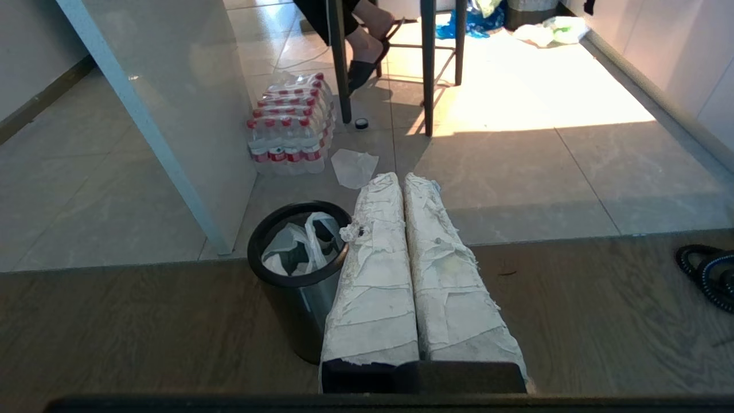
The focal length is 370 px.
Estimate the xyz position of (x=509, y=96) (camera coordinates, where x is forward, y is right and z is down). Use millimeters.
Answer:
(1620, 616, -482)

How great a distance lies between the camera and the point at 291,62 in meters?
2.103

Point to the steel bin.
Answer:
[298, 269]

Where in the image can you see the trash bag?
(304, 246)

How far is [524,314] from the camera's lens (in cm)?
91.0

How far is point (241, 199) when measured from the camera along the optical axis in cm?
122.2

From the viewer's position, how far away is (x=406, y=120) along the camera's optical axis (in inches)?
61.58

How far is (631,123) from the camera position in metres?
1.406

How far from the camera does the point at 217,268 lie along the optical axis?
1.097m

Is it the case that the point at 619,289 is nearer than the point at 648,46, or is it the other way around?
the point at 619,289

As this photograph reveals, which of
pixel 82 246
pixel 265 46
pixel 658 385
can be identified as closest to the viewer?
pixel 658 385

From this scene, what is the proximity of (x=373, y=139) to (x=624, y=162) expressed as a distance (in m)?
0.893

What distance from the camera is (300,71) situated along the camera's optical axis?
201.1 cm

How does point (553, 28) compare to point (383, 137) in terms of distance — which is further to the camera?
point (553, 28)

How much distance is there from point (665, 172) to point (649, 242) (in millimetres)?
343

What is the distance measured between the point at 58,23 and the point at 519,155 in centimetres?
261.1

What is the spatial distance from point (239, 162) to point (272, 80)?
2.950 ft

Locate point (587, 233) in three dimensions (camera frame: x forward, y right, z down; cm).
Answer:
(106.1, 62.9, 7.7)

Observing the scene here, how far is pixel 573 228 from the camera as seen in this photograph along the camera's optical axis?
107.9 centimetres
